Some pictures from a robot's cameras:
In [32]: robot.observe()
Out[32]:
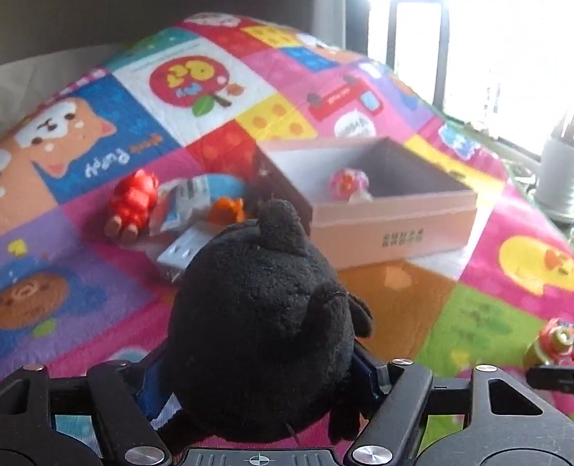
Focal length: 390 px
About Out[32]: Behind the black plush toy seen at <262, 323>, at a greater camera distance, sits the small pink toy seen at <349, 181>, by 36.4 cm.
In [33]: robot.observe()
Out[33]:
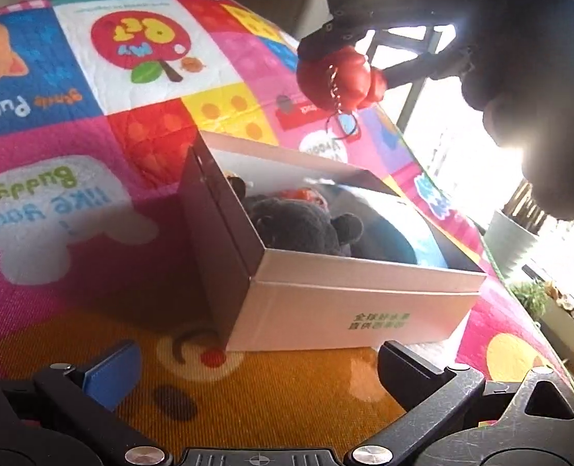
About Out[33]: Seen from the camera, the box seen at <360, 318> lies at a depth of 22.8 cm.
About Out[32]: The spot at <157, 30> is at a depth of 116.8 cm.
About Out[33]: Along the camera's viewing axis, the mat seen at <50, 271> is 20.5 cm out.
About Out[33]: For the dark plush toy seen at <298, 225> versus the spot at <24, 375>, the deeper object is the dark plush toy seen at <298, 225>.
